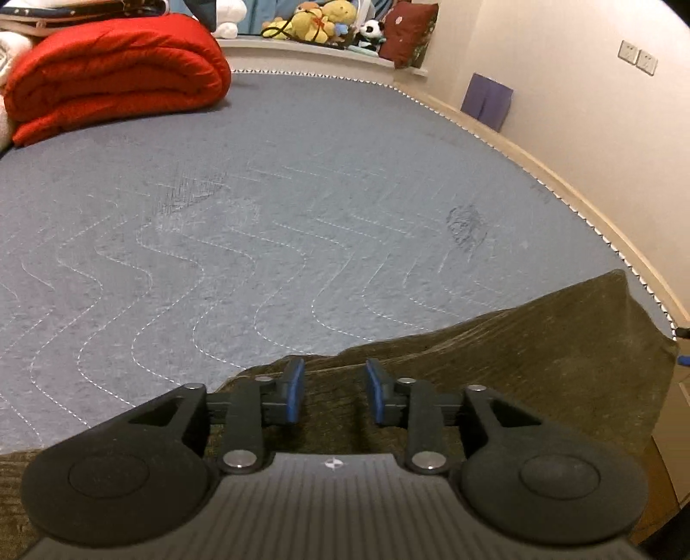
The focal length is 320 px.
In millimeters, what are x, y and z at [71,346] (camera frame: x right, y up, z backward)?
(-243, -46, -215)

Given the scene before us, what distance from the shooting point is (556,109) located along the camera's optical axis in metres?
1.096

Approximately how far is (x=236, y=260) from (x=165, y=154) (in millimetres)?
322

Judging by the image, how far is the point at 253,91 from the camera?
88.0 cm

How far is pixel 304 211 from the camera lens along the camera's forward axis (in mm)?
429

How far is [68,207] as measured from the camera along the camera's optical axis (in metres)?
0.330

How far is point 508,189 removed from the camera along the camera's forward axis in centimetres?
72.5

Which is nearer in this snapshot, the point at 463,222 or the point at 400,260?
the point at 400,260

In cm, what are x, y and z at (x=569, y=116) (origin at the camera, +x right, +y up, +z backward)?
(105.5, 82.4, -105.2)

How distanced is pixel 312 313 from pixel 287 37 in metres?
1.670

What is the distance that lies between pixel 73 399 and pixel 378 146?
0.726m

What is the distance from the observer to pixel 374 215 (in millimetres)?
460

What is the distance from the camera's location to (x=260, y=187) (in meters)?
0.452

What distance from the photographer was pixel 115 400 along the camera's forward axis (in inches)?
7.90

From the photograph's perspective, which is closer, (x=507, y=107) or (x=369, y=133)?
(x=369, y=133)

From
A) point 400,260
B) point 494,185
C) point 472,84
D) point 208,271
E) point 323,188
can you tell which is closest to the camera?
point 208,271

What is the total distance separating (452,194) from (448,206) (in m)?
0.064

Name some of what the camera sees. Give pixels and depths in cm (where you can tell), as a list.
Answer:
- olive pants (538, 370)
- bed (301, 206): 43.5 cm
